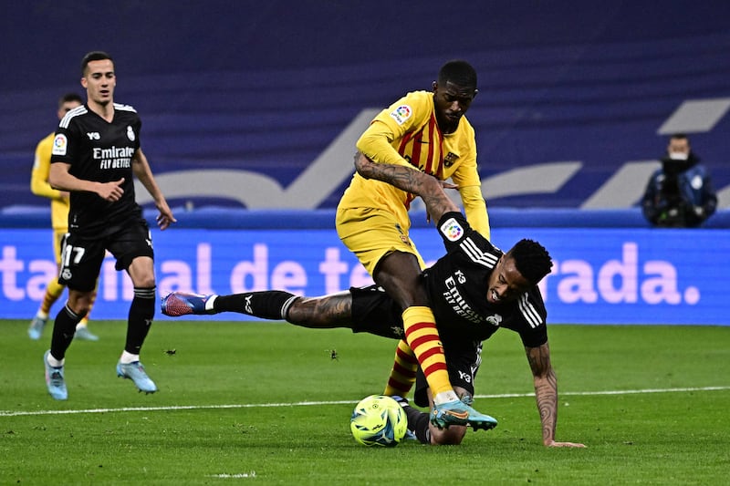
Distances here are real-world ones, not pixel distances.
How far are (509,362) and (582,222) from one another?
8753mm

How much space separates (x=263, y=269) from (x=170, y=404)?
1466 cm

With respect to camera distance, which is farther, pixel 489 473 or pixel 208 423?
pixel 208 423

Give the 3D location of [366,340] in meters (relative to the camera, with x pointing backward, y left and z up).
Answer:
(-30.55, -0.01, -0.97)

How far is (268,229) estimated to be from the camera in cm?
3522

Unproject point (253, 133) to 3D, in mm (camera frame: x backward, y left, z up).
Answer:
(-43594, 1593, 1560)

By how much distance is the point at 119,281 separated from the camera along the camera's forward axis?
113 ft

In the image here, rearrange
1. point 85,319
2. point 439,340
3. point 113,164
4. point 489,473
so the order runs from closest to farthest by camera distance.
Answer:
1. point 489,473
2. point 439,340
3. point 113,164
4. point 85,319

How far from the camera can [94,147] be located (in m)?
19.9

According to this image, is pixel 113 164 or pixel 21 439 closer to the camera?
pixel 21 439

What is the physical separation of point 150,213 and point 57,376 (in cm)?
1560

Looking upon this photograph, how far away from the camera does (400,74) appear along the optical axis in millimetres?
43156

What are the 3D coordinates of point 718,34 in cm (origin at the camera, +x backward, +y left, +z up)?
(-4150, -480, 283)

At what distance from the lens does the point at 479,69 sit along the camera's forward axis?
140 feet

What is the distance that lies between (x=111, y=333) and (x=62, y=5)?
1407 centimetres

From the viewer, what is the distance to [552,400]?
591 inches

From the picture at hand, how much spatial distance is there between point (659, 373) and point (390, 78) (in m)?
19.6

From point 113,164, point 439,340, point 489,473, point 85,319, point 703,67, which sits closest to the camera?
point 489,473

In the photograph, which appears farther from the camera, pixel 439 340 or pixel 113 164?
pixel 113 164

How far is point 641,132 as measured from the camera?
136 ft

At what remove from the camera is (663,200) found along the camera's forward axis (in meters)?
33.6

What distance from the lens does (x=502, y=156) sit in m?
42.0

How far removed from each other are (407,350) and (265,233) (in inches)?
690
